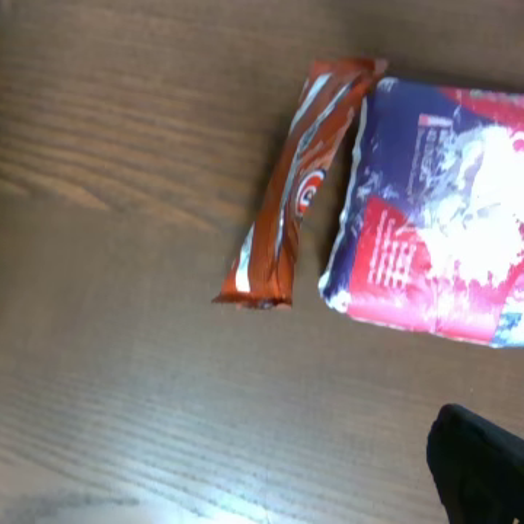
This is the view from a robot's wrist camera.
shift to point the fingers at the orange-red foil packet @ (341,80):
83 mm right / 46 mm up
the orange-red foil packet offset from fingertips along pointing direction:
231 mm
